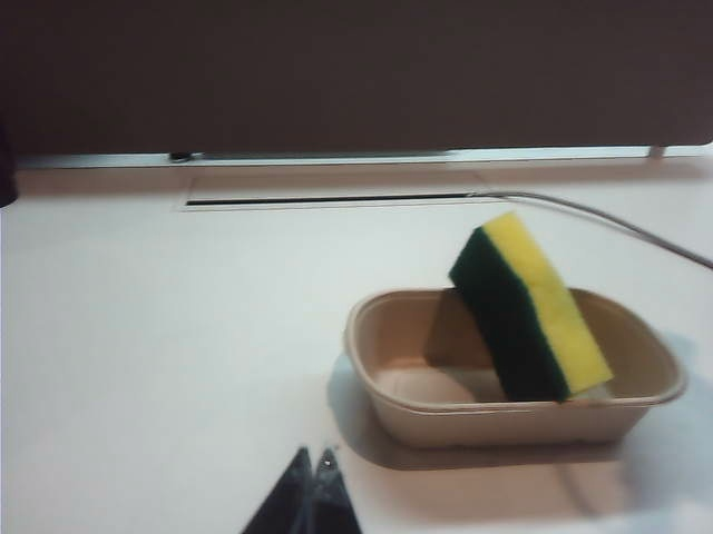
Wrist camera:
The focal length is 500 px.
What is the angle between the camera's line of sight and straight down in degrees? 60
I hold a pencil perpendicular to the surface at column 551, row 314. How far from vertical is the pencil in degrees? 36
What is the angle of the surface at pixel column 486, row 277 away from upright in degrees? 3
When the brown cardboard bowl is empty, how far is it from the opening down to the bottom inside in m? 0.048
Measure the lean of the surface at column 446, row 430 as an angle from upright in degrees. 19
